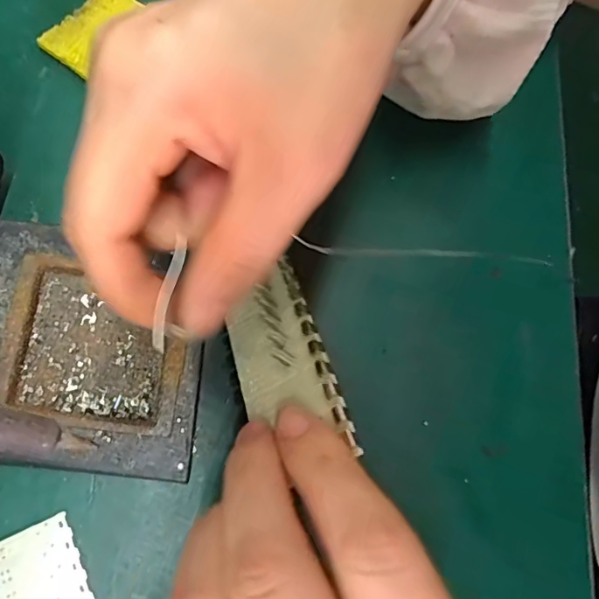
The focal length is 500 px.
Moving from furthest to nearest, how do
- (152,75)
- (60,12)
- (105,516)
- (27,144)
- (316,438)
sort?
(60,12) > (27,144) > (105,516) > (316,438) > (152,75)

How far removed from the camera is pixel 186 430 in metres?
0.20

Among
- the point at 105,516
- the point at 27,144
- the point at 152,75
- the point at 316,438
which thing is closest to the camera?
the point at 152,75

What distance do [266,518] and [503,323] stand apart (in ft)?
0.55

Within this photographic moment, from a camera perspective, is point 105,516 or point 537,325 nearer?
point 105,516

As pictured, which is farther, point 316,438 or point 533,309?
point 533,309

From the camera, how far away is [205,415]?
8.43 inches

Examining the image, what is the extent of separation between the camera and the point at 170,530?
0.651 ft

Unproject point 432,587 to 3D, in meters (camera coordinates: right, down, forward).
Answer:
(0.026, 0.060, 0.114)

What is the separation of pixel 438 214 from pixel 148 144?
0.587 ft

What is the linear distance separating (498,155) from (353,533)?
0.710ft

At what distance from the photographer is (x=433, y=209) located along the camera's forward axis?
261 mm

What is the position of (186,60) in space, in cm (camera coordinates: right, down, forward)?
(-2.6, -5.5, 11.0)

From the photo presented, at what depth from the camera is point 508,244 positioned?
0.26 m

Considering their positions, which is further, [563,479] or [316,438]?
[563,479]

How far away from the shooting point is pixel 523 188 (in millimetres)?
269

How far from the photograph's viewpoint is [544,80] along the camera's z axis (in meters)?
0.28

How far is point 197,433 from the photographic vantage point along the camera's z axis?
211 mm

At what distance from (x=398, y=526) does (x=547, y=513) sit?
141 millimetres

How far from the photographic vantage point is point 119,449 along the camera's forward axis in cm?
19.1

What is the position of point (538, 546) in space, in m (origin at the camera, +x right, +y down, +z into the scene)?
(0.092, 0.099, 0.227)

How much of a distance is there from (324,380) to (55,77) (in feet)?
0.70

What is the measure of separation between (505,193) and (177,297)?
0.19 metres
